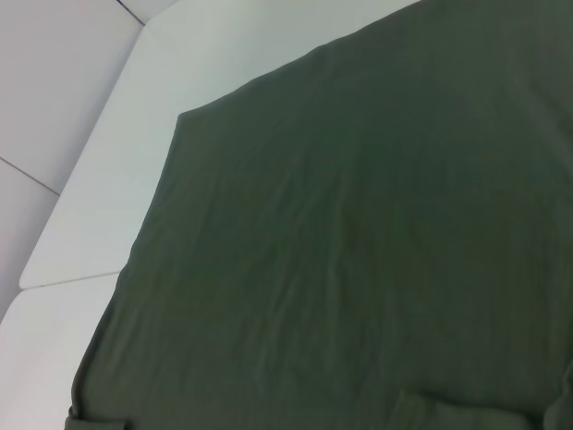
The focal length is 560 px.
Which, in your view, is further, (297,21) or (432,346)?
(297,21)

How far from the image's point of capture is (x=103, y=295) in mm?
686

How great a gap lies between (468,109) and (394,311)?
0.18 m

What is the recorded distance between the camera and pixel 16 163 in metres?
0.95

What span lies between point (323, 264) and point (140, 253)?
295 millimetres

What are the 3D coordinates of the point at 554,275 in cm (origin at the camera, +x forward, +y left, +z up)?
(33.8, -16.1, -3.6)

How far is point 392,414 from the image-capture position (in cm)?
35.8

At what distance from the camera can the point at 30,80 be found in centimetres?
97.8

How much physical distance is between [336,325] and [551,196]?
17.5cm

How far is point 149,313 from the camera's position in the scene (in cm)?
59.7

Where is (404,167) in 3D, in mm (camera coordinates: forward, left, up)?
(468, -99, 39)

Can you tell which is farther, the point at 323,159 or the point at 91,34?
the point at 91,34

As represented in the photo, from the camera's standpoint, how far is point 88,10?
1059 mm

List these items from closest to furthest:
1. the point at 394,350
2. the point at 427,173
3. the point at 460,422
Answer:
the point at 460,422 < the point at 394,350 < the point at 427,173

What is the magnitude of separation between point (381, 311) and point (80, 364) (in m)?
0.38

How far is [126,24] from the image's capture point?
3.670 ft

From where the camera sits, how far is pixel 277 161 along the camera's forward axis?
594mm
